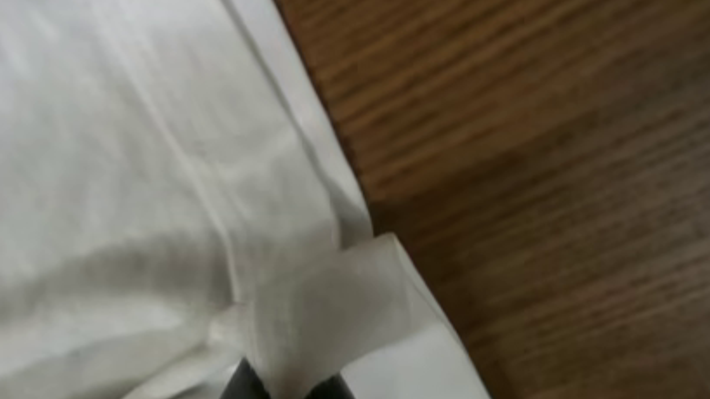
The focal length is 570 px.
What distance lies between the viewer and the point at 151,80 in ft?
0.365

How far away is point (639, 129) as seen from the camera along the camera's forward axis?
10.7 cm

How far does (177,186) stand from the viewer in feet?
0.381

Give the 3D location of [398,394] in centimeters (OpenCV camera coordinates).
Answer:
(0.9, 4.1, 12.1)

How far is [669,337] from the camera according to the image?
0.383ft

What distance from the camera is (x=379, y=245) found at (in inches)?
4.54

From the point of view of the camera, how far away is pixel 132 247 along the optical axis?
0.120m

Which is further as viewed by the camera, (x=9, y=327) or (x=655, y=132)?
(x=9, y=327)

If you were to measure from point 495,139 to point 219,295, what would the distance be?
2.59 inches

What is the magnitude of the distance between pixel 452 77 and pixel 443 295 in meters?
0.044

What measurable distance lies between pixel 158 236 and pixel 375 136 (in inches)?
2.03

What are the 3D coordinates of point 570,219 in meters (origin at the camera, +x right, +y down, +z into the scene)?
(0.041, 0.004, 0.112)

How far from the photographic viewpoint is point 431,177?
112 millimetres

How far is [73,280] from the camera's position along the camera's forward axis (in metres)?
0.124

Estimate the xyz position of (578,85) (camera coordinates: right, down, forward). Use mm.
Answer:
(40, -21, 106)

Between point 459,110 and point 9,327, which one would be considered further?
point 9,327

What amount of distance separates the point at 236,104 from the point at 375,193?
3.3cm

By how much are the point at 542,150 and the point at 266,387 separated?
67 millimetres

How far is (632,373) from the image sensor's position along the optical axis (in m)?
0.119

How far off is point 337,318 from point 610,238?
0.055 m

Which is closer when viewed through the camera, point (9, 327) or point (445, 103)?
point (445, 103)
